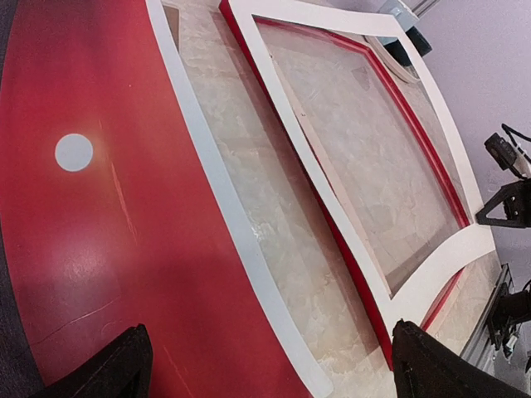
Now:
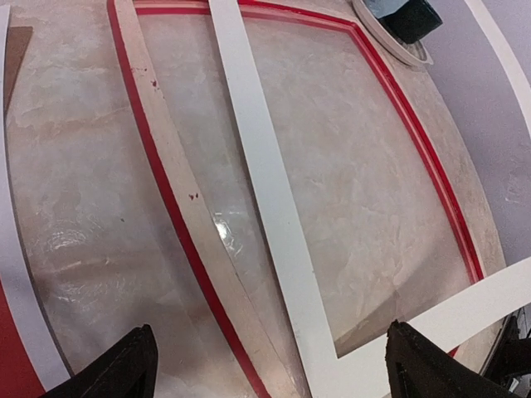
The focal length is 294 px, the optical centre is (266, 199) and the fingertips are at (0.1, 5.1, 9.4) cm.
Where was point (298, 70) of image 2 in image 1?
[339, 74]
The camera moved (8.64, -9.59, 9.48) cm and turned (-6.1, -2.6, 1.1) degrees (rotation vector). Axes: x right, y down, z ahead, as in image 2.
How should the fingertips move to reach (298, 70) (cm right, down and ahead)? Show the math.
Match in image 1: (339, 74)
Lens distortion: too large to triangulate
Depth ≈ 26.5 cm
Right of the camera ≈ 3.1 cm
Down from the camera ≈ -12.5 cm
From the fingertips = (right, down, depth) − fingertips = (3.1, -12.5, 26.5) − (0.1, 5.1, 9.4) = (3.0, -17.6, 17.1) cm
Between the fingers? no
